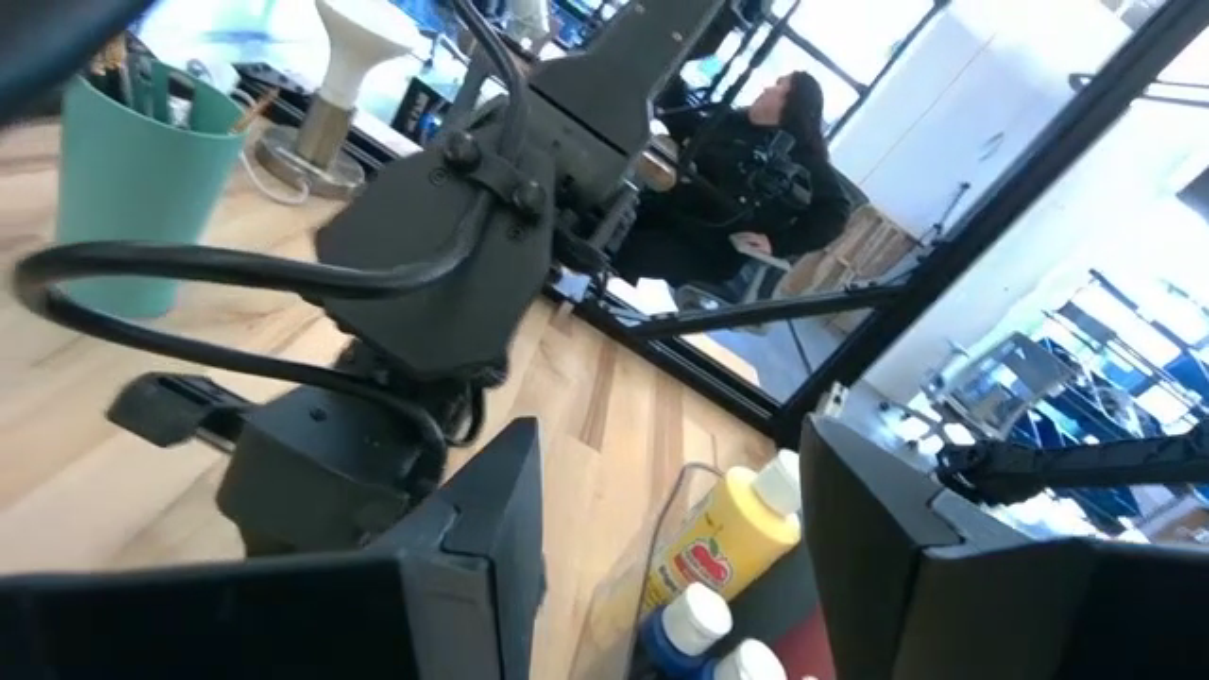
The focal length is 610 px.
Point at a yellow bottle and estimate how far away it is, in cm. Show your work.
Position in the image: (741, 529)
Endpoints: (695, 508), (760, 573)
Span in pixels = √((760 - 695)² + (573 - 508)²) = 92 px
Actual span ≈ 4.6 cm
Depth = focal length · actual span / span in pixels = 610 · 4.6 / 92 = 30.5 cm
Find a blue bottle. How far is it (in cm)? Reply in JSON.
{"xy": [682, 629], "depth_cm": 29.4}
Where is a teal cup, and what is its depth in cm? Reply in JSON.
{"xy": [144, 169], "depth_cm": 30.4}
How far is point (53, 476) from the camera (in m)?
0.28
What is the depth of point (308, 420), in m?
0.21
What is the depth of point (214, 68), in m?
0.56
